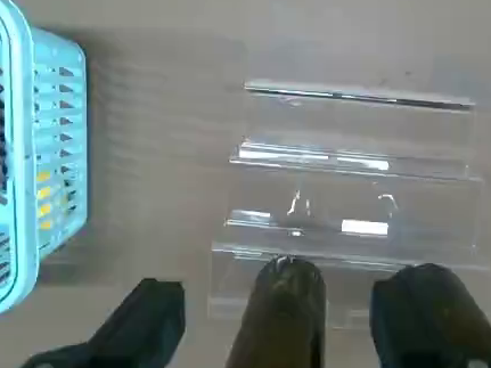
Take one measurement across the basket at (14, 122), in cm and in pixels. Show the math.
Physical size: about 28.4 cm
Endpoints: (14, 5), (14, 304)
Apparent size = 304 - 5 = 299 px
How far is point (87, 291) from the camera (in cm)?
61.1
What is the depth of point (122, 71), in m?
0.568
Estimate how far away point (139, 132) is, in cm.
57.9
